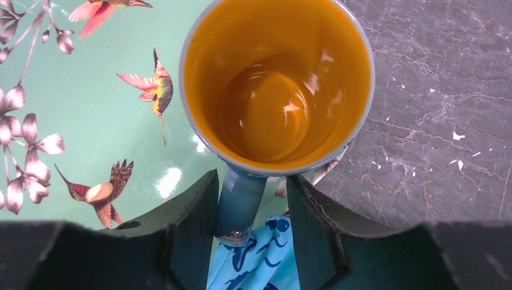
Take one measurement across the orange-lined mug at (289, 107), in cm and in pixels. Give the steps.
True size ~ 7.3 cm
Endpoints: (195, 131), (374, 87)
Size in the image = sqrt((374 - 195)**2 + (131 - 87)**2) = 184 px
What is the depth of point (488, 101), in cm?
23.1
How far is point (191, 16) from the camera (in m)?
0.229
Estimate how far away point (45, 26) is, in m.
0.227
